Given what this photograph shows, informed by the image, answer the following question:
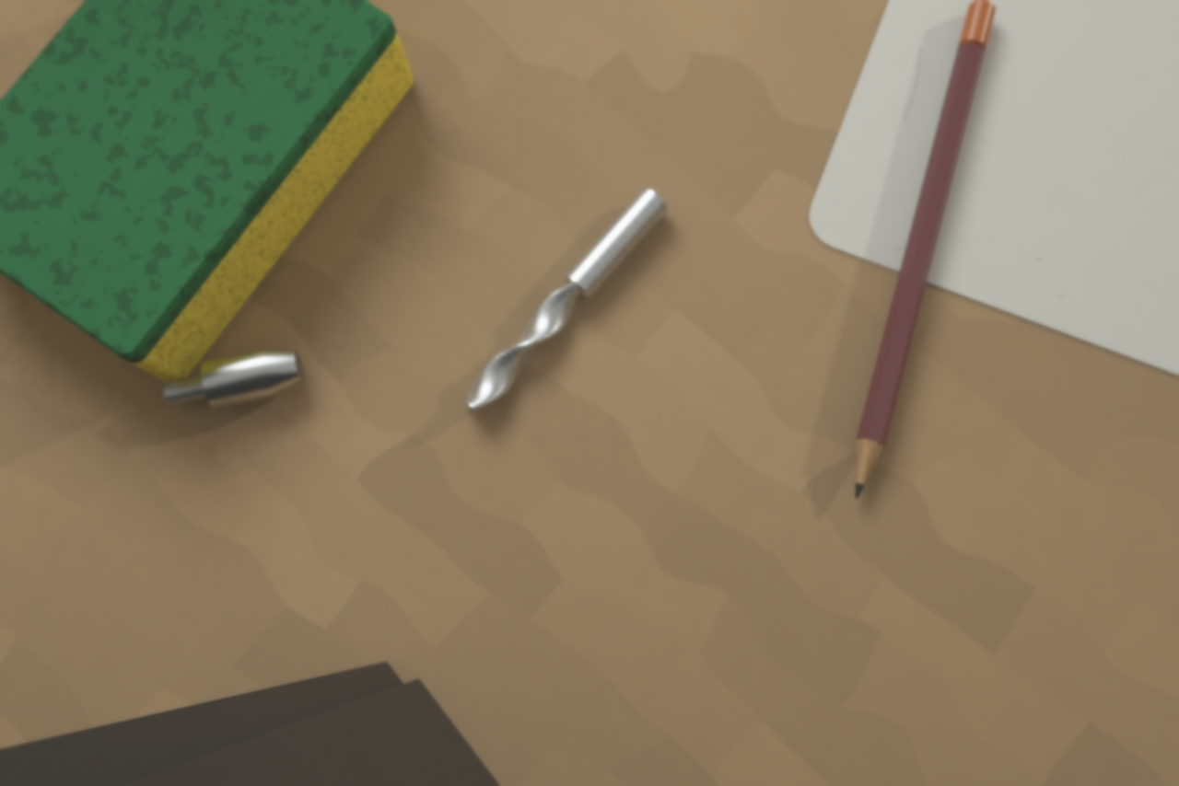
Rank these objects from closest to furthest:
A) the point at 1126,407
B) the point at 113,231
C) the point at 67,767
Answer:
the point at 67,767 < the point at 113,231 < the point at 1126,407

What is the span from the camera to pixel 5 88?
282 millimetres

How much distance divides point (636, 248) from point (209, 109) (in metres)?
0.106

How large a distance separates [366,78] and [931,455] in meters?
0.164

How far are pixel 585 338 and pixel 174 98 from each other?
0.364 ft

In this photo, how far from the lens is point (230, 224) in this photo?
0.242m

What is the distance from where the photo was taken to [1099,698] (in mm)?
248

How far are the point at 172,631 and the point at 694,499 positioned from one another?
0.419ft

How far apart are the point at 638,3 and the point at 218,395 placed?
14.8 centimetres

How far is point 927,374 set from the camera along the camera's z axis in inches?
10.40

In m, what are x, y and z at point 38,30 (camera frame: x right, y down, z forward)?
(-0.146, -0.096, 0.285)

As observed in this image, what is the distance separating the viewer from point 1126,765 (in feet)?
0.805

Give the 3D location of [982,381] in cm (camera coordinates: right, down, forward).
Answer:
(9.7, -0.3, 26.4)

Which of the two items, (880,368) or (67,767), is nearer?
(67,767)

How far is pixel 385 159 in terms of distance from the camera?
0.908 ft

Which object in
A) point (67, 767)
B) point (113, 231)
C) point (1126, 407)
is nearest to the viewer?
point (67, 767)

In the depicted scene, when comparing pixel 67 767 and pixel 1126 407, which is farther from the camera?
pixel 1126 407

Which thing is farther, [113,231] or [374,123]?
[374,123]

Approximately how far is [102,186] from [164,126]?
0.064 ft

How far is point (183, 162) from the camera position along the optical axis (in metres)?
0.245

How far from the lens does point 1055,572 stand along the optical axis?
25.4 centimetres

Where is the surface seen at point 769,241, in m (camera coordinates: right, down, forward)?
(0.046, -0.038, 0.271)

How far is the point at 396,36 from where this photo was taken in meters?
0.259
